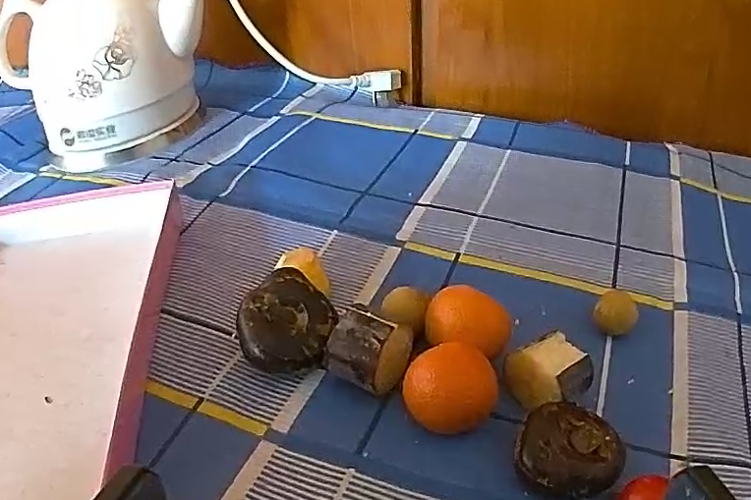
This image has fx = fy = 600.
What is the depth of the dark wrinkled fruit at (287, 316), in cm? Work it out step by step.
Real size ≈ 4.9 cm
Edges: (267, 370), (303, 274)
Apparent size = √((303 - 267)² + (370 - 274)²) = 103 px
Depth = focal length × real size / apparent size = 600 × 4.9 / 103 = 28.5 cm
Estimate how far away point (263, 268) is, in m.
0.35
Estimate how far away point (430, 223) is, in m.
0.39
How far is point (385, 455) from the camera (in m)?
0.25
